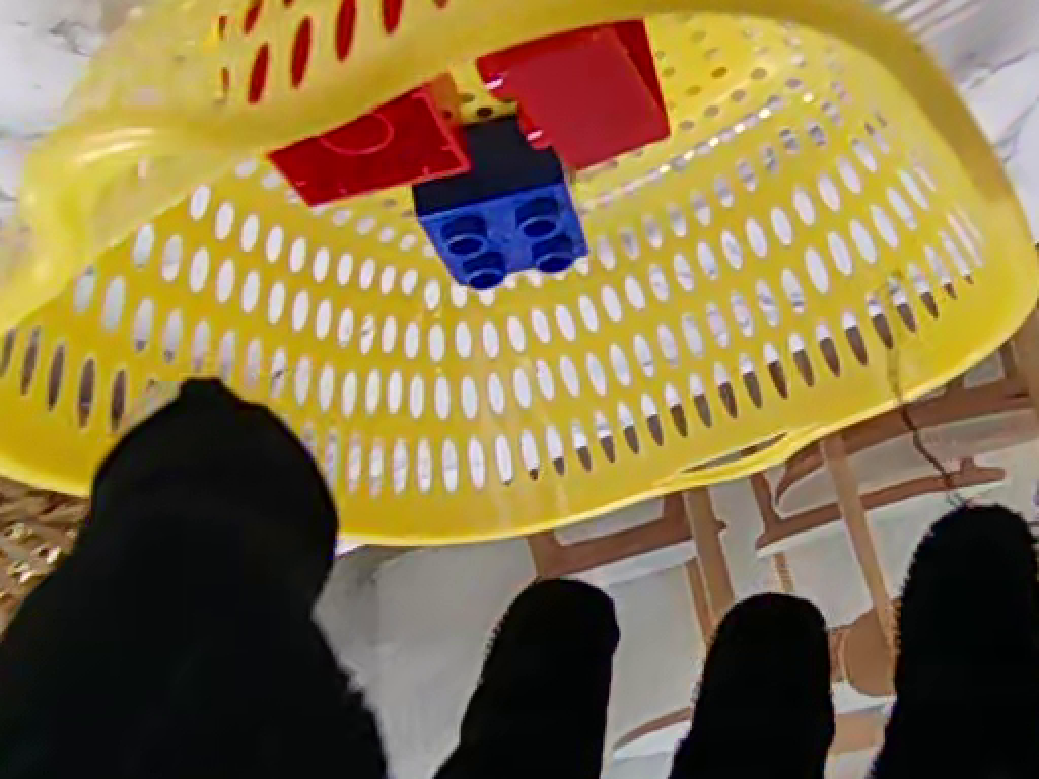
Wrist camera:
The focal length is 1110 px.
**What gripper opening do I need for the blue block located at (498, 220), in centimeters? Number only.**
3.2

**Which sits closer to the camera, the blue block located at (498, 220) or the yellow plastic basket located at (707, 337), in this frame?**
blue block

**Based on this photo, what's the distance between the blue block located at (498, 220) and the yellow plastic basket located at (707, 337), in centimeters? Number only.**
6.1

